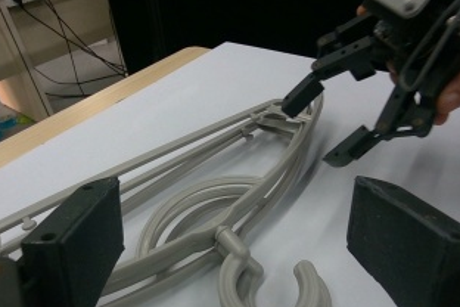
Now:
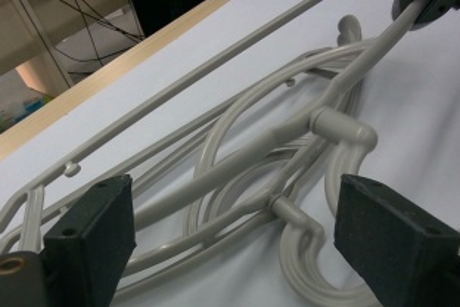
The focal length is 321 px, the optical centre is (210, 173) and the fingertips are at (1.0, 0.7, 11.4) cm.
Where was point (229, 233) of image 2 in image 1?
[181, 268]
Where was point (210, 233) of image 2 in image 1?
[164, 267]
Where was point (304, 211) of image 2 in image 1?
[248, 250]
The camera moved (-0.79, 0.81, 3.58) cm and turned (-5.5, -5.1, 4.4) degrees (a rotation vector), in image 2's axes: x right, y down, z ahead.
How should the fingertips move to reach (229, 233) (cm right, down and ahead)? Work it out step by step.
Same point in image 1: (181, 268)
Lens distortion: small
With the camera's turn undone = (181, 268) rotated by (5.5, 5.1, -4.4) degrees = (216, 236)
Disparity in x = 216 - 229 = -13 px
Pixels from centre = 216 - 210 = 6 px
Depth = (focal length * move right - pixels from centre * move ahead) / disparity = (321 * (-0.79) - 6 * 3.58) / (-13) = (-253.59 - 21.48) / (-13) = -275.07 / (-13) = 21.2 cm
Right of the camera = (x - centre x) * depth / focal length = (229 - 210) * 21.2 / 321 = 1.3 cm
Down from the camera = (y - centre y) * depth / focal length = (233 - 173) * 21.2 / 321 = 4.0 cm
Offset = (right, down, depth) - fingertips = (1.3, 4.0, 21.2) - (1.0, 0.7, 11.4) = (0.3, 3.3, 9.8) cm
Would the fingertips close on that exact spot? no
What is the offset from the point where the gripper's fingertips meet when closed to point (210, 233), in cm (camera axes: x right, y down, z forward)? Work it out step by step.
Same point in image 1: (164, 267)
Lens distortion: small, but the shift is too small to rely on once the turn is undone
Estimated depth: about 21.5 cm
Right of the camera = (x - centre x) * depth / focal length = (210 - 210) * 21.5 / 321 = 0.0 cm
Down from the camera = (y - centre y) * depth / focal length = (233 - 173) * 21.5 / 321 = 4.0 cm
Offset = (right, down, depth) - fingertips = (0.0, 4.0, 21.5) - (1.0, 0.7, 11.4) = (-1.0, 3.3, 10.1) cm
Would the fingertips close on that exact spot? no
